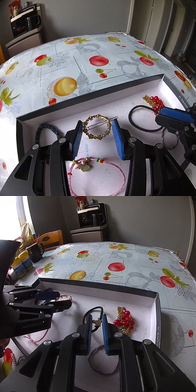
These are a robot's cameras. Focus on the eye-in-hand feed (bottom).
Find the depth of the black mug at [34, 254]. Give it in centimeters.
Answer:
43.0 centimeters
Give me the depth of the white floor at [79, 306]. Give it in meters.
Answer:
0.183 meters
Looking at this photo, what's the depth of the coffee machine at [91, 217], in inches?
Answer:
35.0 inches
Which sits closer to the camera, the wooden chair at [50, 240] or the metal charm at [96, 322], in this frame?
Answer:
The metal charm
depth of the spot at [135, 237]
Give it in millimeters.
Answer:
1022 millimeters
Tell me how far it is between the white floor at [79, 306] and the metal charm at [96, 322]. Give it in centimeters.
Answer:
7.2 centimeters
